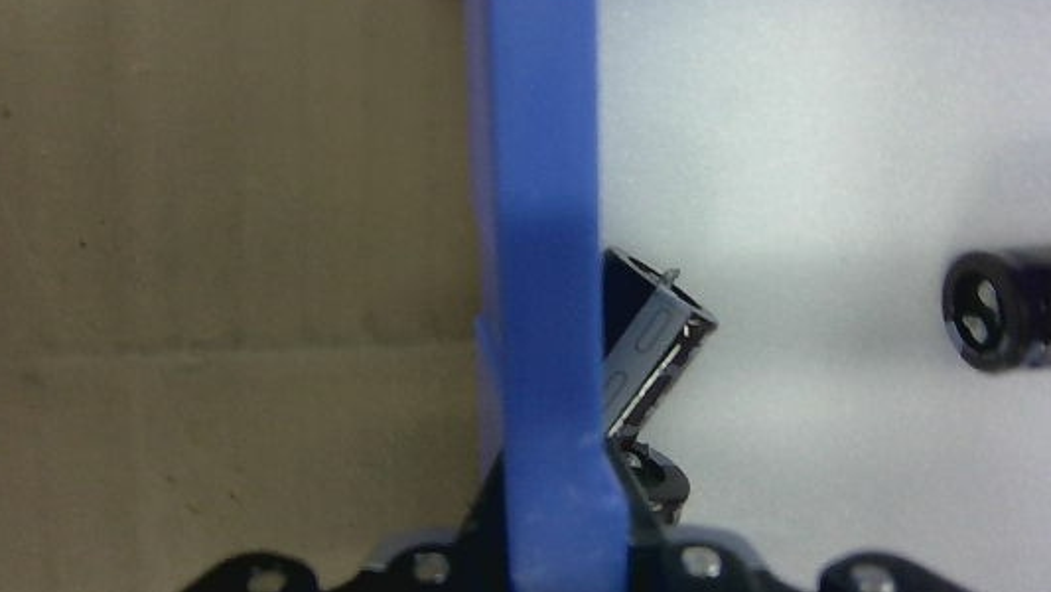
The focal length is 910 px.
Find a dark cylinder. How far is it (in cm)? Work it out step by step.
Pixel: (1020, 306)
Edges: (1026, 250), (1035, 366)
Size in the image = √((1035 − 1026)² + (366 − 250)²) = 116 px
Actual size ≈ 3.6 cm
Depth = focal length × actual size ÷ size in the image = 910 × 3.6 ÷ 116 = 28.2 cm
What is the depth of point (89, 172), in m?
0.27
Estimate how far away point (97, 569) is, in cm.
29.6
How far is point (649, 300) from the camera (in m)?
0.26
